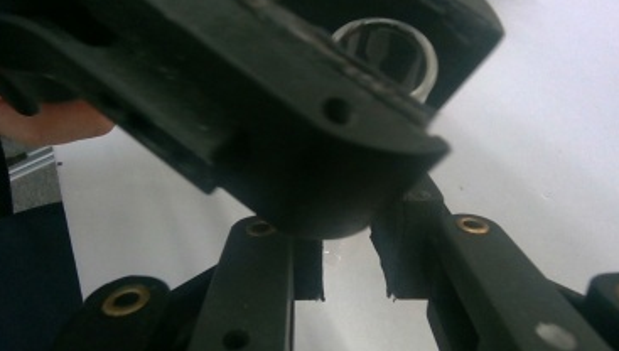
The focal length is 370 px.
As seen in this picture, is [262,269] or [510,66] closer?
[262,269]

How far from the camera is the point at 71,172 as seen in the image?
251mm

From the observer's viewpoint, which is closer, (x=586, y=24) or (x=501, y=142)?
(x=501, y=142)

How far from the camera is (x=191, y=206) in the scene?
8.83 inches

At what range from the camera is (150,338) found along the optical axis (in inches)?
2.45

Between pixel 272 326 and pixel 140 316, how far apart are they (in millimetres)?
25

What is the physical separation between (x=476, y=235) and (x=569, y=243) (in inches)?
5.60

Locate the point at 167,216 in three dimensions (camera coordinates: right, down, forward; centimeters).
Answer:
(-8.5, 2.5, 22.2)

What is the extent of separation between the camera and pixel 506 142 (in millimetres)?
223

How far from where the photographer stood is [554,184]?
203 mm

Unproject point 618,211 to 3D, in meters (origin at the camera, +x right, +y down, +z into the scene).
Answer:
(0.165, 0.019, 0.190)

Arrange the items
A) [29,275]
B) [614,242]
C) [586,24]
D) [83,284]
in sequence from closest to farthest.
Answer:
[614,242] → [83,284] → [29,275] → [586,24]

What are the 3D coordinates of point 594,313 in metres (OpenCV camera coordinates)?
(0.054, 0.026, 0.068)

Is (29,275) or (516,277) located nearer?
(516,277)

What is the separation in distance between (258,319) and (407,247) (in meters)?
0.045

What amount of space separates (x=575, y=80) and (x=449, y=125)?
97mm

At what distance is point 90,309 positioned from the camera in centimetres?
6.8

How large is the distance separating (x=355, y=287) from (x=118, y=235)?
5.58 inches

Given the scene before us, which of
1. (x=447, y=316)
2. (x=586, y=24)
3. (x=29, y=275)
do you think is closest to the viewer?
(x=447, y=316)

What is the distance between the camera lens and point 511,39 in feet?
0.894

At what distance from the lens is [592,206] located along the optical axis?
0.635ft

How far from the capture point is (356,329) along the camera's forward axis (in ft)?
0.574

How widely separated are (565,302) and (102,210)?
0.795 ft
